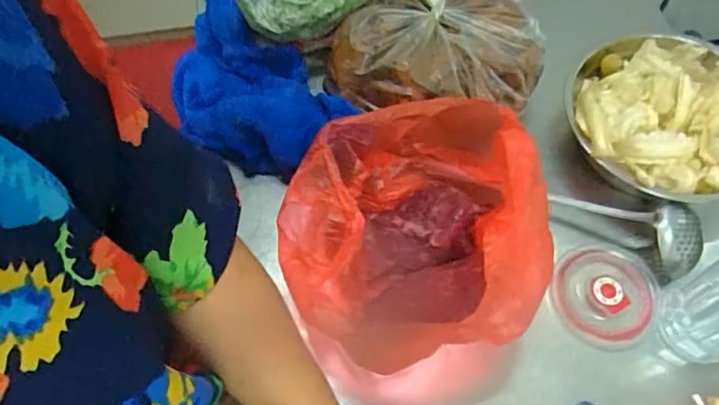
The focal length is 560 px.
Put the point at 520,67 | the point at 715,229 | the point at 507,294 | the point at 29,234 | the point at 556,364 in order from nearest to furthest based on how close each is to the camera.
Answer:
1. the point at 29,234
2. the point at 507,294
3. the point at 556,364
4. the point at 520,67
5. the point at 715,229

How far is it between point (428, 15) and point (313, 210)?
0.25m

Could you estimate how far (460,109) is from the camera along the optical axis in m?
0.51

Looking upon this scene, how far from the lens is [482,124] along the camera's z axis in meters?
0.53

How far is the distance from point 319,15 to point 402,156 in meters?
0.18

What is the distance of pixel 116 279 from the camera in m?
0.25

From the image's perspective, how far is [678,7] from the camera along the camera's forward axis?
1.62 m

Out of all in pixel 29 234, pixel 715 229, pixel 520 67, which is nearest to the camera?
pixel 29 234

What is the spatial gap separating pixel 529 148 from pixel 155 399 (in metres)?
0.30

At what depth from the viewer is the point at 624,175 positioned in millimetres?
537

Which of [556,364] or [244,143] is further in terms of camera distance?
[244,143]

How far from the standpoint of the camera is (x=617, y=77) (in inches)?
23.46

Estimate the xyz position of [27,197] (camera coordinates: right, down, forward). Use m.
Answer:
(-0.119, -0.002, 0.200)

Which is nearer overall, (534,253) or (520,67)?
(534,253)

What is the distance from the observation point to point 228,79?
63.9cm

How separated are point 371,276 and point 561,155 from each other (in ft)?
0.92

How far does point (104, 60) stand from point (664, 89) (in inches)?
20.85

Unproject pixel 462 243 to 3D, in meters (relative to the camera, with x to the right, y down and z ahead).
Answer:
(0.101, 0.040, 0.548)

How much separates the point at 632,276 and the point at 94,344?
489 mm

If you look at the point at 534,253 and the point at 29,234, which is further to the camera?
the point at 534,253

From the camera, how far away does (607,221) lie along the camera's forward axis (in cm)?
57.8

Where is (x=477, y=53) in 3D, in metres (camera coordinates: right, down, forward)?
(0.120, -0.151, 0.564)

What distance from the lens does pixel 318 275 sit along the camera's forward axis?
1.560 feet
